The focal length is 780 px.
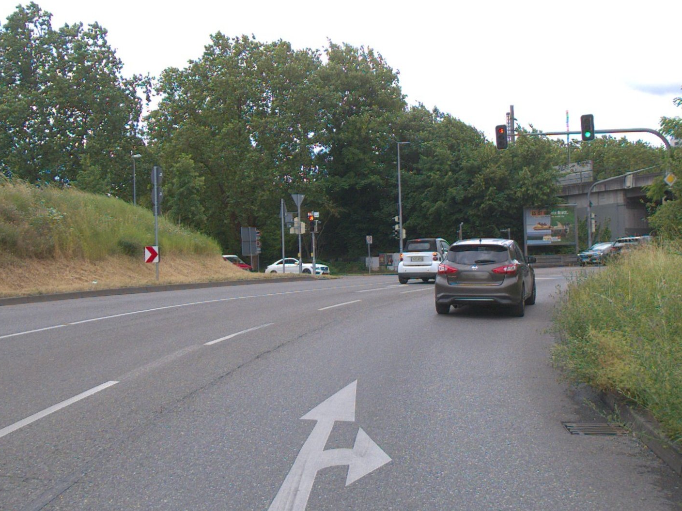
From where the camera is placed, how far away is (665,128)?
3122 cm

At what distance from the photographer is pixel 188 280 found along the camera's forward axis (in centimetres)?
2731

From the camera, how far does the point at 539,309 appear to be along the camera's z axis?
1734cm

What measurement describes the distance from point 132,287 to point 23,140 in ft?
97.2

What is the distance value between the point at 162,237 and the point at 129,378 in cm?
2288

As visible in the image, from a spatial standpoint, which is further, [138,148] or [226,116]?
[226,116]

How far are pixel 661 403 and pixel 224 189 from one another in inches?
2494

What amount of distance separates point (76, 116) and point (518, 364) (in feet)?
167

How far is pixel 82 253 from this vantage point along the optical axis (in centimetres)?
2563

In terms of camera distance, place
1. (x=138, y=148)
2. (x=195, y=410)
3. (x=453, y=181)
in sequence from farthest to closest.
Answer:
(x=453, y=181) → (x=138, y=148) → (x=195, y=410)

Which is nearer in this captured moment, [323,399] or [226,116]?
[323,399]

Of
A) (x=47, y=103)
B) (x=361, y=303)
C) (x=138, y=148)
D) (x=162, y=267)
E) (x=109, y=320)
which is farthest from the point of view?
(x=138, y=148)

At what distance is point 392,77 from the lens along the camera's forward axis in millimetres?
68082

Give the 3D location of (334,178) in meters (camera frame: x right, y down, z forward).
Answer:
(-0.50, -6.08, 64.99)

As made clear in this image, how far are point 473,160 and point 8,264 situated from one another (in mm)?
43359

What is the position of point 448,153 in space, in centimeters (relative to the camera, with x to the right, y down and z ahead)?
(840, -762, 6112)

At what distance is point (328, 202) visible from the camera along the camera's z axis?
6430cm

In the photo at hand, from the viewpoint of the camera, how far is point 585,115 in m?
32.8

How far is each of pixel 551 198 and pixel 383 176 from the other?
14.9 meters

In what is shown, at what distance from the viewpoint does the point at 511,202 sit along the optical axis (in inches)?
2306

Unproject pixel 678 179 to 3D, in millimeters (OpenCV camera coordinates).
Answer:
(13142, -2838, 30779)

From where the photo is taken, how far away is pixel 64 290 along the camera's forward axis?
2023 centimetres
